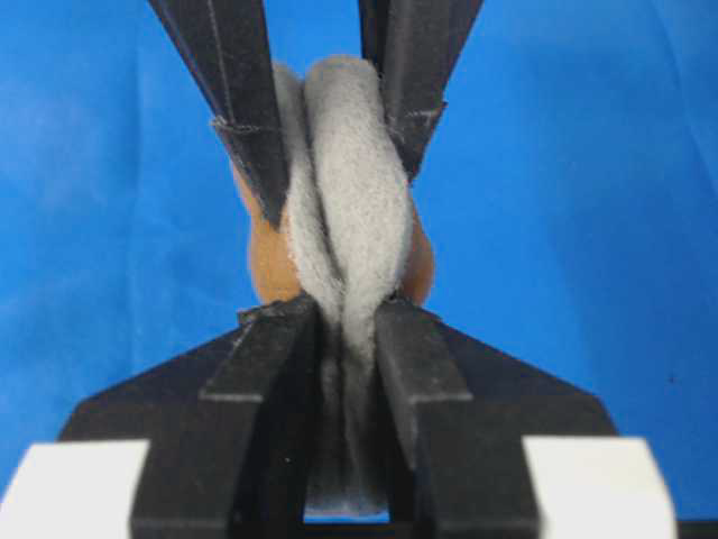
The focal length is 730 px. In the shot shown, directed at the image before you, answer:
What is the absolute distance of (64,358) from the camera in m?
0.338

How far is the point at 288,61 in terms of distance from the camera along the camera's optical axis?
41.3 centimetres

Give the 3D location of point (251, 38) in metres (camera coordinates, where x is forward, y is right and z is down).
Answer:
(0.120, -0.017, -0.040)

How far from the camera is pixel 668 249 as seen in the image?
0.348 m

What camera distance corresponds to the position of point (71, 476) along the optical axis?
0.068 m

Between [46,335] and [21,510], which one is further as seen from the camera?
[46,335]

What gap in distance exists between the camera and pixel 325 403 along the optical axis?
14.6cm

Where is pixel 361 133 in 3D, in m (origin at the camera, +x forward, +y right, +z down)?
(0.156, 0.002, -0.031)

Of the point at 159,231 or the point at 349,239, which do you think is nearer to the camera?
the point at 349,239

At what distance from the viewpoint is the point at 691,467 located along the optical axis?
0.301m

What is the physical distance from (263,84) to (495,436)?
78 mm

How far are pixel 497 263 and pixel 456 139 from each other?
0.247 feet

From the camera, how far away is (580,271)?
345 millimetres

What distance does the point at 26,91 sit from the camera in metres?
0.410

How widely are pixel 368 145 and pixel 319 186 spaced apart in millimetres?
14

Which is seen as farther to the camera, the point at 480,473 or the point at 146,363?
the point at 146,363

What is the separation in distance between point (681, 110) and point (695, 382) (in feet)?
0.494

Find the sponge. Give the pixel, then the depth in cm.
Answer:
[351,201], 15.1 cm
